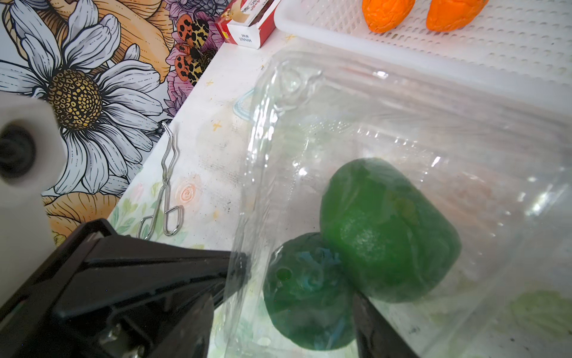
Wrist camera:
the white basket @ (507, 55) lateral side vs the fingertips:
right
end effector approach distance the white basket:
19.3 cm
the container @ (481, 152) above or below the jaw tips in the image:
above
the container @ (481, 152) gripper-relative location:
19.7 cm right, 2.8 cm up and 13.0 cm forward
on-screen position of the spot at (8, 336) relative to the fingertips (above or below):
below
